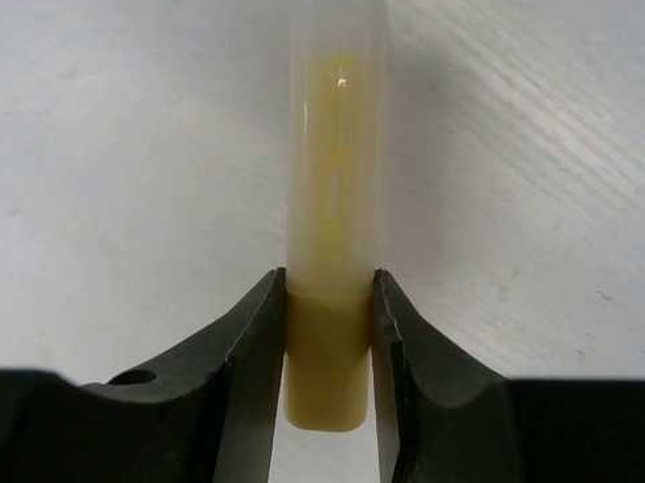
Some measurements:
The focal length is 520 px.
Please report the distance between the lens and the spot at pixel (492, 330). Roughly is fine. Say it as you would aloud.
One hundred seventy-two millimetres
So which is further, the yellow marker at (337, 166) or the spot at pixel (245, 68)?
The spot at pixel (245, 68)
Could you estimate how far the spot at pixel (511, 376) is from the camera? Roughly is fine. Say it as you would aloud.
One hundred eighty-one millimetres
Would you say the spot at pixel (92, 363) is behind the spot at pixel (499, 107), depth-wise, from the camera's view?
Yes
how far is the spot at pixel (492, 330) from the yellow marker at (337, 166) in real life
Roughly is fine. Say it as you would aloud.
Eighty-three millimetres
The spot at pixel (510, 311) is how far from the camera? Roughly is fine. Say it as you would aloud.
One hundred sixty-nine millimetres
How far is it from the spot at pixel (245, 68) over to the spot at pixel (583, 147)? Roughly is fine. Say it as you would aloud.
One hundred six millimetres
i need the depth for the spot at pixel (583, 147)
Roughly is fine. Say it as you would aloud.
One hundred fifty-one millimetres
